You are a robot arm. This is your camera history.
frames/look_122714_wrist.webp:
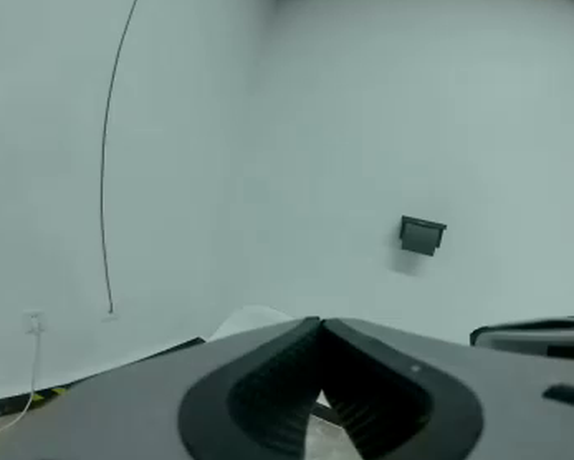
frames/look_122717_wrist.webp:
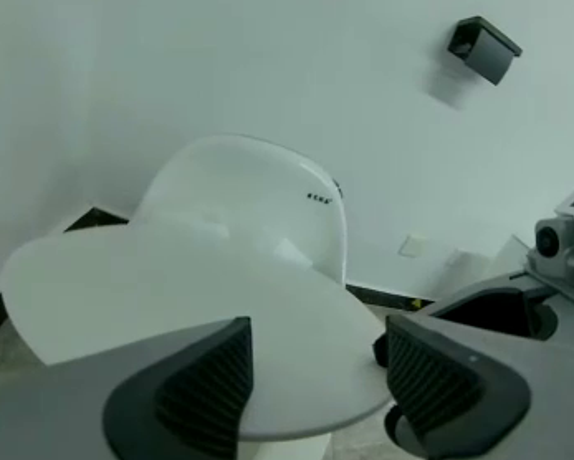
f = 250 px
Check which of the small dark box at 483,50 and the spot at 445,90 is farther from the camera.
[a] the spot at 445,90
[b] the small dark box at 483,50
[a] the spot at 445,90
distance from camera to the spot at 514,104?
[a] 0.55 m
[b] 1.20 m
[a] 0.55 m
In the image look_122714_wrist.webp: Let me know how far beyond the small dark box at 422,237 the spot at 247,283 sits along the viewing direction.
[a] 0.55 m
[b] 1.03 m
[a] 0.55 m
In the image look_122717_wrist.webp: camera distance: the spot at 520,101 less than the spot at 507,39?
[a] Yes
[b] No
[b] No
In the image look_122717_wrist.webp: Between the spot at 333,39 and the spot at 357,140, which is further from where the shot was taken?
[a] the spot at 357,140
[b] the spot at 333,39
[a] the spot at 357,140
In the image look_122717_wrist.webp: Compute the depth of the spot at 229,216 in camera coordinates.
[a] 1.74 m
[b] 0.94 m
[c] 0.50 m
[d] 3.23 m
[c] 0.50 m
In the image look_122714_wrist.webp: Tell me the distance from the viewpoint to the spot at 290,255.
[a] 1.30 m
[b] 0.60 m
[a] 1.30 m
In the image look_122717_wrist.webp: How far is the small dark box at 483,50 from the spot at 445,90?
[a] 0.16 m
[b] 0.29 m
[a] 0.16 m
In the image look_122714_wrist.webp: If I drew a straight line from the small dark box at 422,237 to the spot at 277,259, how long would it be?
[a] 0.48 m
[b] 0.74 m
[b] 0.74 m
